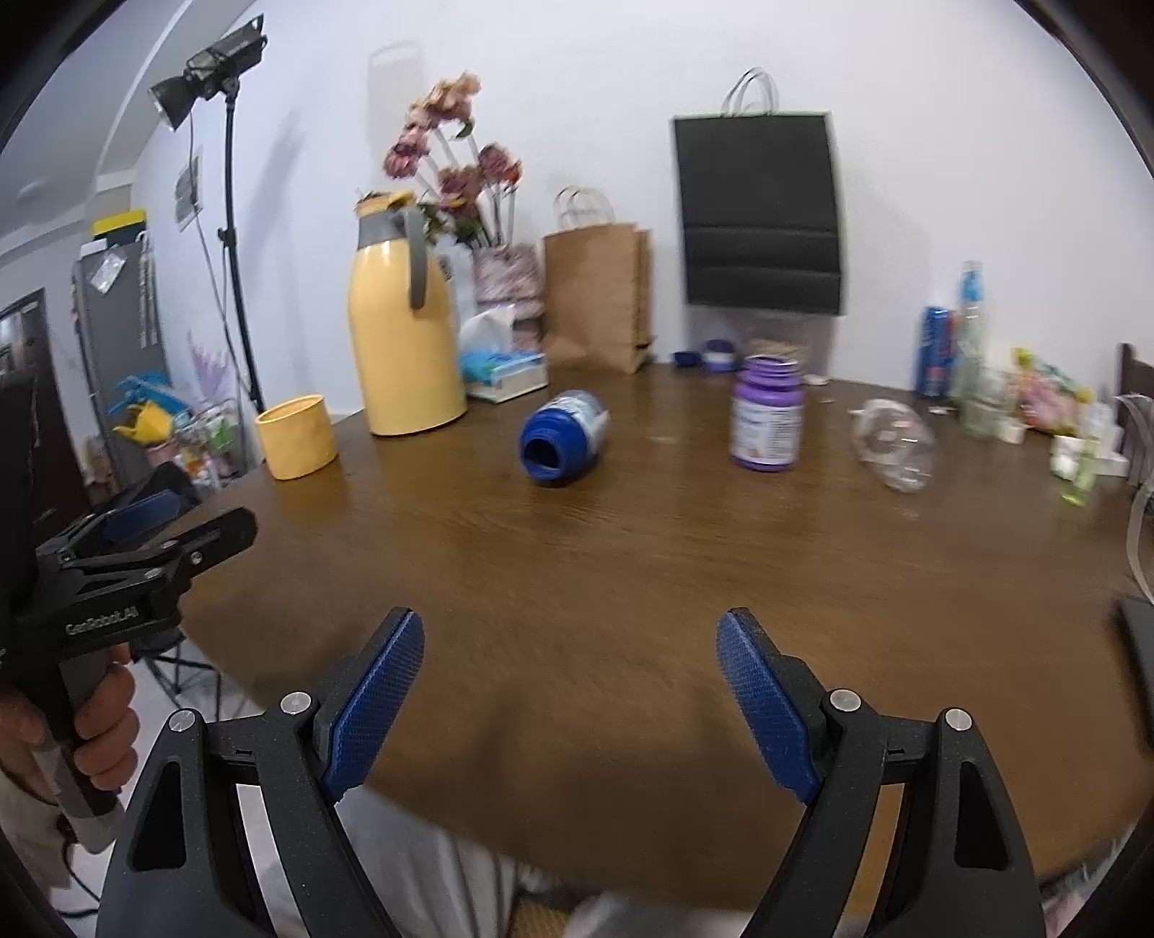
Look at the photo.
1. To move the purple jar located at x=767, y=395 onto the spot of the blue jar located at x=562, y=438 by the shortest path, which way does it go in the image, right or left?
left
2. Which side of the black bag located at x=759, y=193 do I nudge, left or right, so it ends up closer to the middle of the image?
right
3. If the purple jar located at x=767, y=395 were moved halfway toward the blue jar located at x=562, y=438, would it then be right of the blue jar located at x=562, y=438 in the camera's view?
yes
